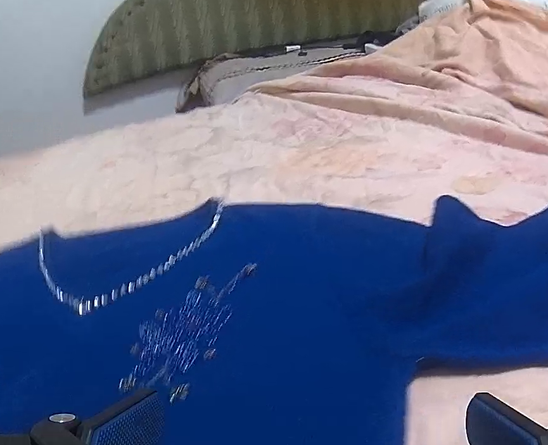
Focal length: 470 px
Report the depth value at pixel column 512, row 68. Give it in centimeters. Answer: Pixel column 512, row 68 sits about 57.1 centimeters away.
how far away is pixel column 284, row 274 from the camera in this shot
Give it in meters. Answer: Maybe 0.308 meters.
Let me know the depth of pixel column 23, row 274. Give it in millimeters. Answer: Somewhere near 378 millimeters.
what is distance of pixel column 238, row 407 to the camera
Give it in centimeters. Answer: About 21.6 centimeters from the camera.
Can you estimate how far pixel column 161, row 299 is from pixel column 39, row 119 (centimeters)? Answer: Around 141.4 centimeters.
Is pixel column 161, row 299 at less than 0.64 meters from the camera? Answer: yep
